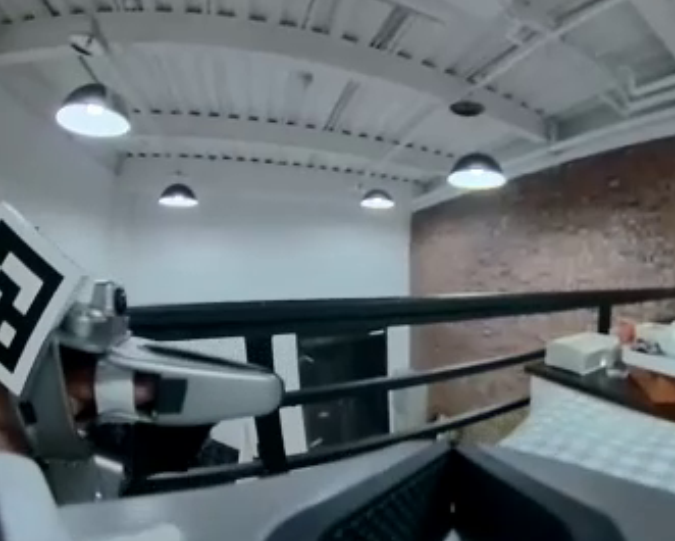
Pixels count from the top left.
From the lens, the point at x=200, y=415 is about 16 cm away.
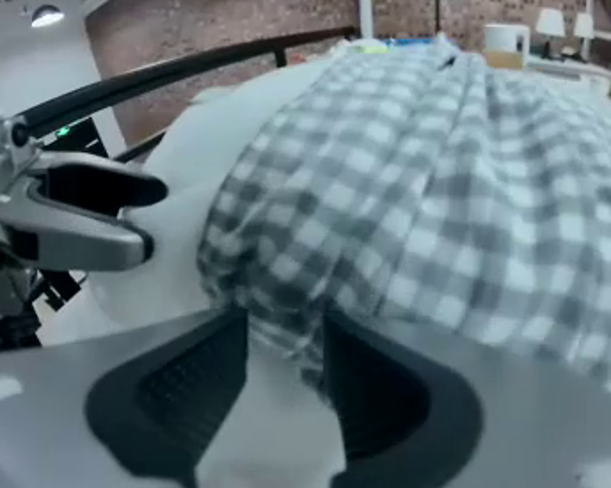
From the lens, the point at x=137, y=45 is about 331 cm away.
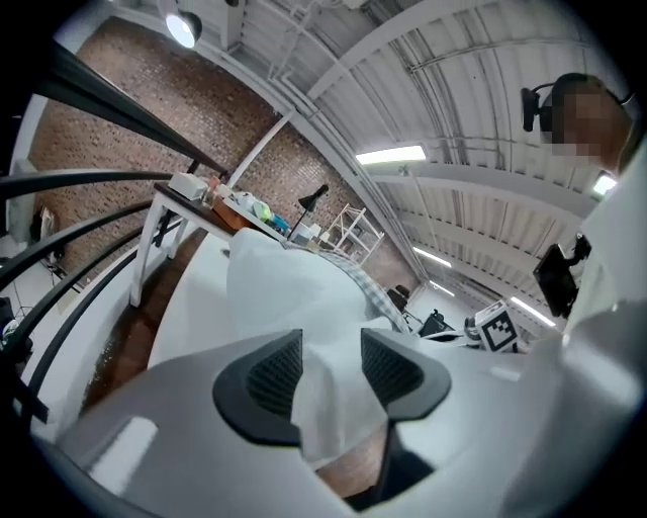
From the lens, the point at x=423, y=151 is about 130 cm away.
